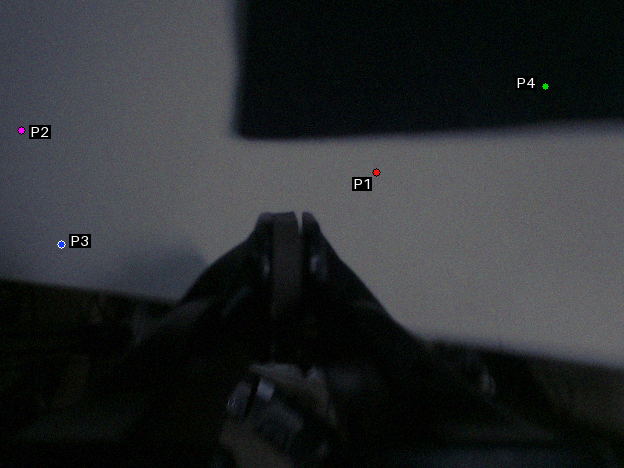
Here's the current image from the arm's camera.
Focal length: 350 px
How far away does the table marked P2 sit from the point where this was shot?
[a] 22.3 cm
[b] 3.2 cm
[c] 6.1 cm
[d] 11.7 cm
[a]
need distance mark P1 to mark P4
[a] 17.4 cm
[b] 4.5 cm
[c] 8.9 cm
[c]
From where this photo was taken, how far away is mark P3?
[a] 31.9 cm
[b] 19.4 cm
[b]
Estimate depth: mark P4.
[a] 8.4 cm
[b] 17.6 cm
[b]
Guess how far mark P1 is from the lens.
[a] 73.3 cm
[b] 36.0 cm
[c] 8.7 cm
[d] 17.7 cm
[d]
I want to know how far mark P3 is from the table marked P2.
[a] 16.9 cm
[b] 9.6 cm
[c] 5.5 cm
[b]
